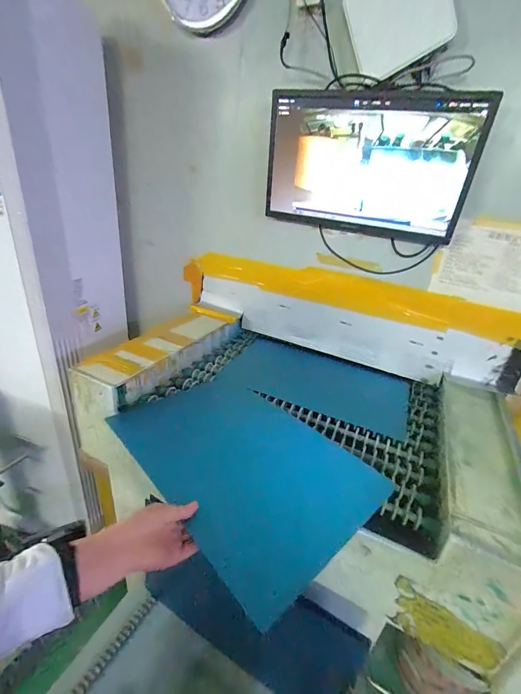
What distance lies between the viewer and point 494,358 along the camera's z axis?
2.905 feet

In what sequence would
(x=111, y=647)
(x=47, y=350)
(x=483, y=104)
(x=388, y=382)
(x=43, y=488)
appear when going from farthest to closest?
1. (x=43, y=488)
2. (x=47, y=350)
3. (x=388, y=382)
4. (x=111, y=647)
5. (x=483, y=104)

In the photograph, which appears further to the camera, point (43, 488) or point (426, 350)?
point (43, 488)

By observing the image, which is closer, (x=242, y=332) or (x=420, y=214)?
(x=420, y=214)

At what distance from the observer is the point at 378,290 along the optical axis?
97.2 cm

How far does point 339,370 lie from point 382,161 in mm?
611

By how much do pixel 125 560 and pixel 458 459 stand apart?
0.617m

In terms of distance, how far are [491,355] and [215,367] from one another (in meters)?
0.764

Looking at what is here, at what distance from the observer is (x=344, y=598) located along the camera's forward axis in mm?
632

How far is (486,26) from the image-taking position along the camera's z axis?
609 millimetres

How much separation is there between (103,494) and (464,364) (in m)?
1.174

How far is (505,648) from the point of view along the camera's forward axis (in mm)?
514

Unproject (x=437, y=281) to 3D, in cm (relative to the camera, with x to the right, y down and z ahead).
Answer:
(46.8, -17.4, 87.4)

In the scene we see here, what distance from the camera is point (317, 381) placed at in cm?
111.3

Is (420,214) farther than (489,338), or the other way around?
(489,338)

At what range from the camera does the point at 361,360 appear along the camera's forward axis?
3.476ft

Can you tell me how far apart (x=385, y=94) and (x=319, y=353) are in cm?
70.8

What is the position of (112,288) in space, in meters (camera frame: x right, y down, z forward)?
(-0.489, -0.195, 1.092)

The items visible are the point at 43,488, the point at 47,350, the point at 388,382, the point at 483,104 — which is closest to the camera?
the point at 483,104

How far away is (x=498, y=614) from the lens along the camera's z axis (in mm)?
497

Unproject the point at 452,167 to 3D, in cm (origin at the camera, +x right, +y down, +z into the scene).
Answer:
(41.8, -39.2, 72.0)

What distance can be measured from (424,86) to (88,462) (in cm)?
131.9

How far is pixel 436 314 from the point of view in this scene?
914 mm
